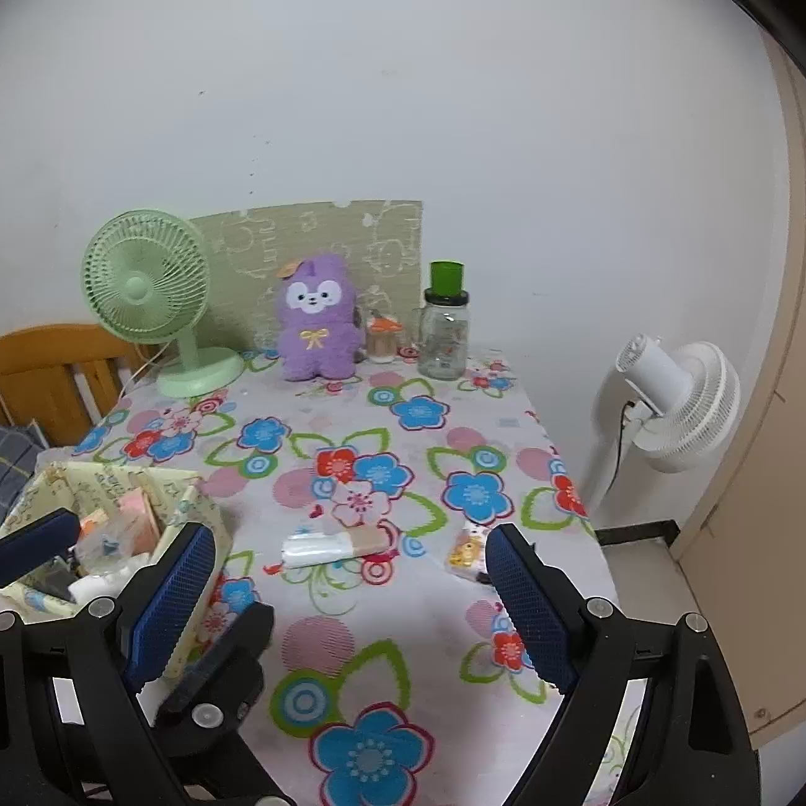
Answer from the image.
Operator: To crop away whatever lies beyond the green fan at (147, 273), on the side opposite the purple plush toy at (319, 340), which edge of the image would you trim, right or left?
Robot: Left
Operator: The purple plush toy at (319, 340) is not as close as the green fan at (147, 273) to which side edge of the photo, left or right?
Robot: Left
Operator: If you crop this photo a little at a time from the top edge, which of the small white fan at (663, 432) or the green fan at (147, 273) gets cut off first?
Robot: The green fan
